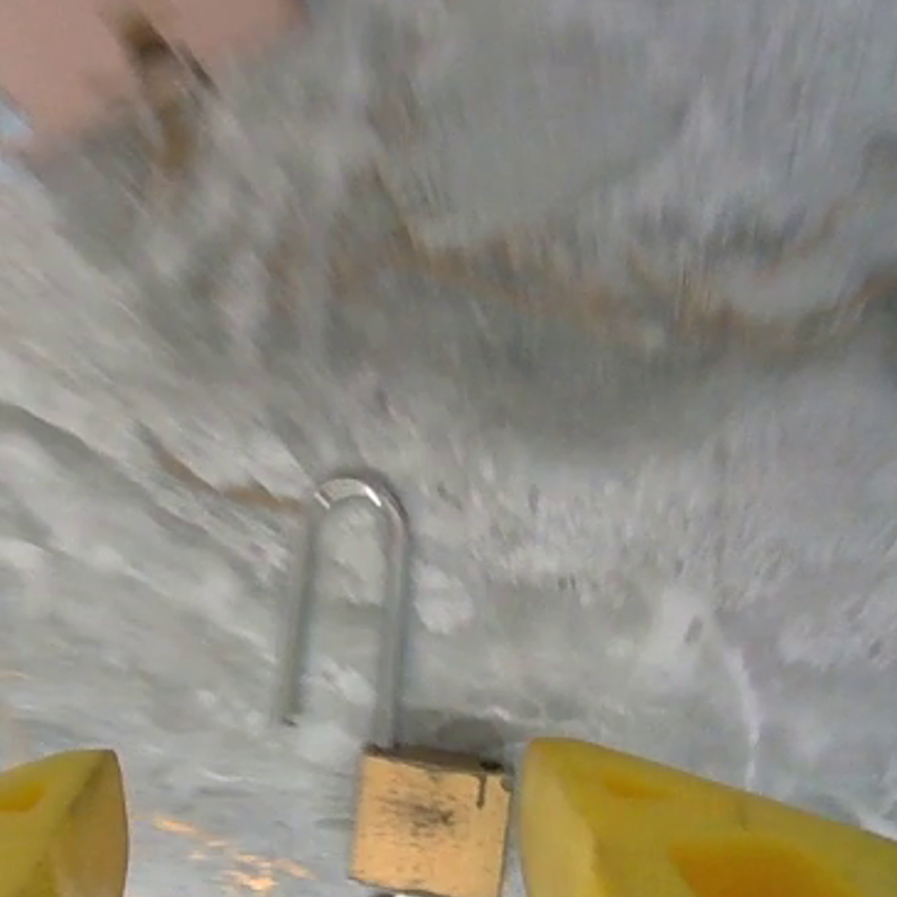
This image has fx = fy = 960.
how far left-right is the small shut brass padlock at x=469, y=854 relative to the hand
not in the image
